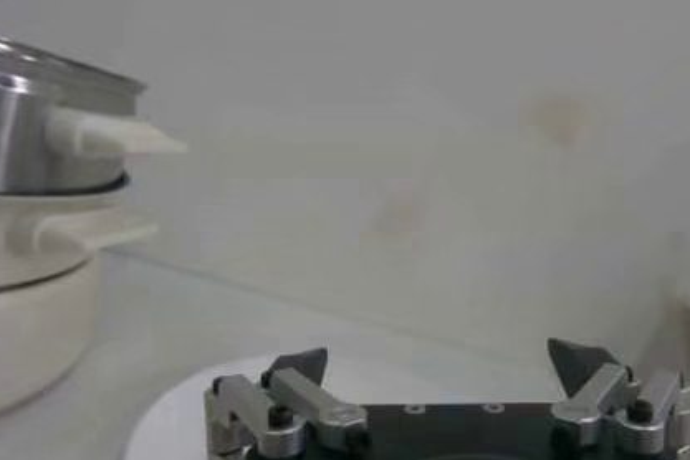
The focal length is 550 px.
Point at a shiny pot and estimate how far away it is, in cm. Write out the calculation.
Pixel: (9, 119)
Endpoints: (26, 193), (34, 49)
Span in pixels = sqrt((34 - 26)^2 + (193 - 49)^2) = 144 px
Real span: about 7.6 cm
Distance = focal length * real span / span in pixels = 550 * 7.6 / 144 = 29.0 cm
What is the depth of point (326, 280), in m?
0.69
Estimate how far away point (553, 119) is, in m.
0.67
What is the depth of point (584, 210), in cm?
69.8
